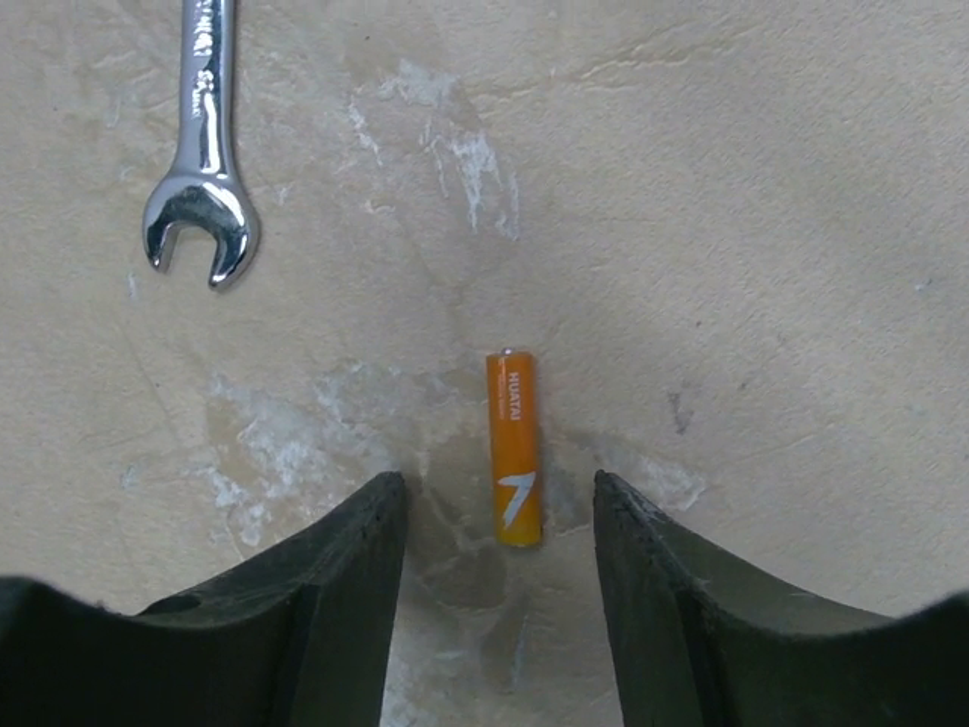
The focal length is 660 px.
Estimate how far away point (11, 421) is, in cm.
15.2
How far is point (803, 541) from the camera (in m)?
0.155
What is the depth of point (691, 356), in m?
0.151
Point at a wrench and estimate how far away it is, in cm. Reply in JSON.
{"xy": [200, 196], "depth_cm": 14.5}
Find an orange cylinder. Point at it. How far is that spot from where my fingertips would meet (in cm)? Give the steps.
Where the fingertips would meet: at (500, 489), depth ≈ 14.8 cm
Orange cylinder: at (512, 367), depth ≈ 14.5 cm
Ahead = object depth - fingertip depth = 14.5 - 14.8 = -0.3 cm
Right of the fingertips ≈ 0.3 cm
Down from the fingertips ≈ -2.7 cm
Total distance = √(ahead² + right² + down²) = √((-0.3)² + 0.3² + (-2.7)²) = 2.7 cm
